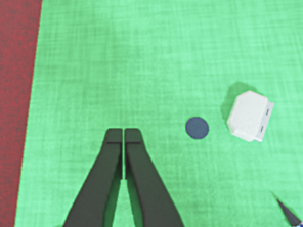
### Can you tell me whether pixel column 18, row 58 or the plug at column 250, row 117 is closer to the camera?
The plug at column 250, row 117.

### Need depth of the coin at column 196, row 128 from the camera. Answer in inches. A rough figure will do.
9 in.

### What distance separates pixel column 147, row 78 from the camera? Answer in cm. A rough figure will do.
24 cm.

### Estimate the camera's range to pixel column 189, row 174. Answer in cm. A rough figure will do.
22 cm.

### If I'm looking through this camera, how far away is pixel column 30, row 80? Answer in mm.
1180 mm.

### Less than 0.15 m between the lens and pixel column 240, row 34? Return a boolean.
False

